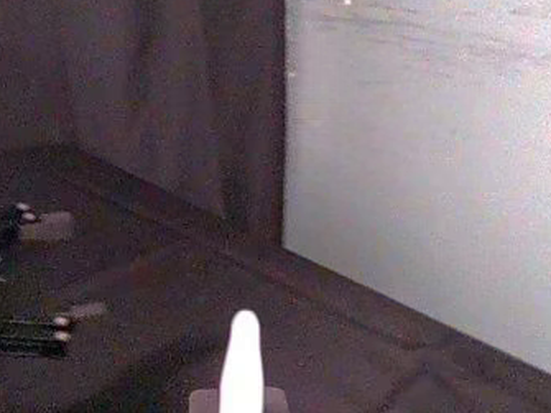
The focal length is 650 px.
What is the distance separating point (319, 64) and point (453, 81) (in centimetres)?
19.6

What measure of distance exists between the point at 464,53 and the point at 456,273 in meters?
0.289

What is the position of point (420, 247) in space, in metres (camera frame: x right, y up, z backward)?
(0.192, -0.054, -0.911)

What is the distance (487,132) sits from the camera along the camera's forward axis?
79.2 centimetres

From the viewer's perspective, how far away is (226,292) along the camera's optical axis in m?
0.569

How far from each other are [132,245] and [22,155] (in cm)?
30.0

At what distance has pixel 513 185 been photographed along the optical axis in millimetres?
794

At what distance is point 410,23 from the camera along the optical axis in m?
0.804

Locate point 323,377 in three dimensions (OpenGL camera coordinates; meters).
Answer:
(0.033, -0.122, -0.481)

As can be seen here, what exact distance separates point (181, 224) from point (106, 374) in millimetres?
228

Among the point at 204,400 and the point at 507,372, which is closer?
the point at 204,400

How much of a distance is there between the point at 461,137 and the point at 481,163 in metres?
0.039

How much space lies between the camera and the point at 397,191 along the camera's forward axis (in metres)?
0.903

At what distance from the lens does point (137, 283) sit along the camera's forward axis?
576 mm

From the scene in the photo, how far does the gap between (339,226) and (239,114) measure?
225 mm

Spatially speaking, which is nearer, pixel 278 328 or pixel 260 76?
pixel 278 328

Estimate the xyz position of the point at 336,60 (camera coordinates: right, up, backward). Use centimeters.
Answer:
(8.1, 20.1, -89.2)

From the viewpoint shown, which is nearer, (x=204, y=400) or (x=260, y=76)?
(x=204, y=400)

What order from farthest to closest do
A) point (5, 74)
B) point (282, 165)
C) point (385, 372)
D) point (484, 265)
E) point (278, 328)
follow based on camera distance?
1. point (282, 165)
2. point (484, 265)
3. point (5, 74)
4. point (278, 328)
5. point (385, 372)

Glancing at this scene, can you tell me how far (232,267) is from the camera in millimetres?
604

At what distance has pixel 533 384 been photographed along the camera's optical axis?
0.481m

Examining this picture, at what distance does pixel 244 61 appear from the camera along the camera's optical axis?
90.8cm

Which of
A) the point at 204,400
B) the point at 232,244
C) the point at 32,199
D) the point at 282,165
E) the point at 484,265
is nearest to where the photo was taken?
the point at 204,400
